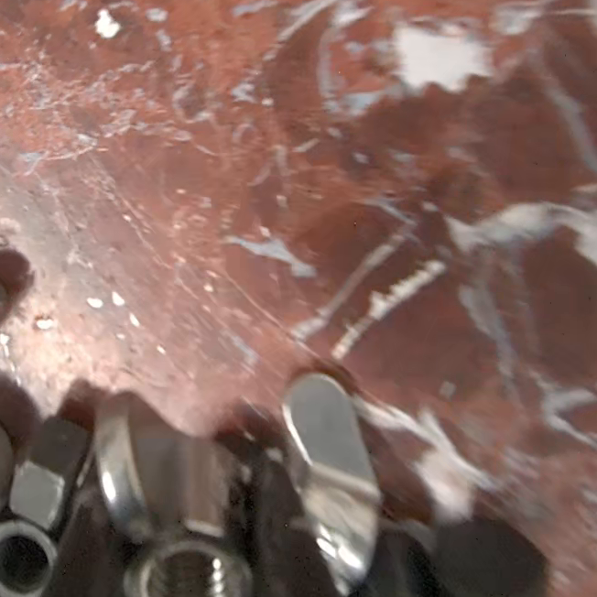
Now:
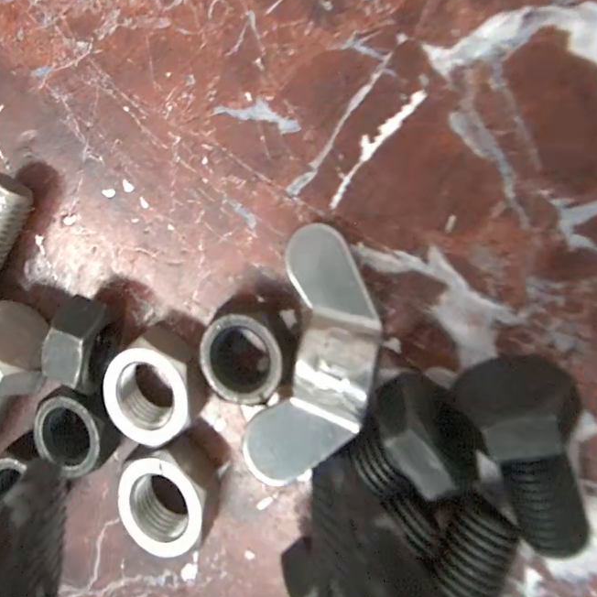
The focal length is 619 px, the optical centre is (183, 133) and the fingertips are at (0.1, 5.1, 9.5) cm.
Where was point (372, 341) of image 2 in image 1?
[369, 506]
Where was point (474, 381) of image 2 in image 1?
[455, 551]
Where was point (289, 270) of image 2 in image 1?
[287, 414]
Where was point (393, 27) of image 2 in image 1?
[422, 194]
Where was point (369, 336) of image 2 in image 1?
[367, 500]
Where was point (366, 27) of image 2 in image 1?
[397, 188]
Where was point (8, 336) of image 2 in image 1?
out of view
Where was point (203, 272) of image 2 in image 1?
[191, 400]
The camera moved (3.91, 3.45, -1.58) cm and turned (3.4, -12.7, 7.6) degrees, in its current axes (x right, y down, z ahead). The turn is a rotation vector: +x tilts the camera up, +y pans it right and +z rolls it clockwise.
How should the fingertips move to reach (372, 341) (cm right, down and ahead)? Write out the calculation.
Same point in image 1: (369, 506)
Lens distortion: small
Without the rotation = (369, 506) rotated by (-3.4, 12.7, -7.6) degrees = (604, 562)
Disparity in x = 604 - 372 = 232 px
Pixels from centre = 604 - 183 = 421 px
Depth = (focal length · move right - pixels from centre · move ahead) / disparity = (619 · 3.91 - 421 · (-1.58)) / 232 = (2420.29 - (-665.18)) / 232 = 3085.47 / 232 = 13.3 cm
Right of the camera ≈ 4.1 cm
Down from the camera ≈ 4.2 cm
From the fingertips = (right, down, depth) - fingertips = (4.1, 4.2, 13.3) - (0.1, 5.1, 9.5) = (4.0, -0.9, 3.8) cm
Would closing now pinch that exact spot? no
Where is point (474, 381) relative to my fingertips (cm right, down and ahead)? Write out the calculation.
Same point in image 1: (455, 551)
Lens distortion: small
Without the rotation = (455, 551) rotated by (-3.4, 12.7, -7.6) degrees = (729, 619)
Disparity in x = 729 - 474 = 255 px
Pixels from centre = 729 - 183 = 546 px
Depth = (focal length · move right - pixels from centre · move ahead) / disparity = (619 · 3.91 - 546 · (-1.58)) / 255 = (2420.29 - (-862.68)) / 255 = 3282.97 / 255 = 12.9 cm
Right of the camera ≈ 6.1 cm
Down from the camera ≈ 4.8 cm
From the fingertips = (right, down, depth) - fingertips = (6.1, 4.8, 12.9) - (0.1, 5.1, 9.5) = (6.0, -0.3, 3.4) cm
Would closing now pinch that exact spot? no
